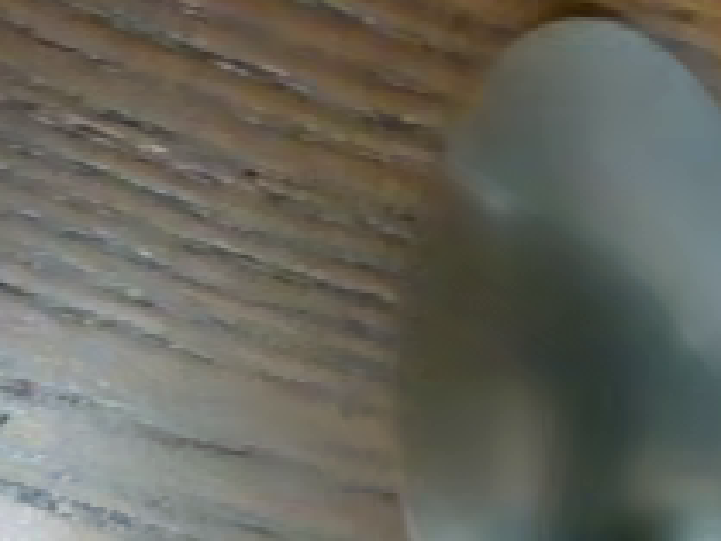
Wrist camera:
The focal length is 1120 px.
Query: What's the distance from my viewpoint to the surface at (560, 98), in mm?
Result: ~71 millimeters
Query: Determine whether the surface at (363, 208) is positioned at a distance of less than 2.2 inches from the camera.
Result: no
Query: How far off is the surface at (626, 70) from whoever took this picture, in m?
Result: ~0.069 meters
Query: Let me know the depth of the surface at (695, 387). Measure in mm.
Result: ~75 millimeters
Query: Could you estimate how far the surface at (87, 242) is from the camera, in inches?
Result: ~3.4 inches
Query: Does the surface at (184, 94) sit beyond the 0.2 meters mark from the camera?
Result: no
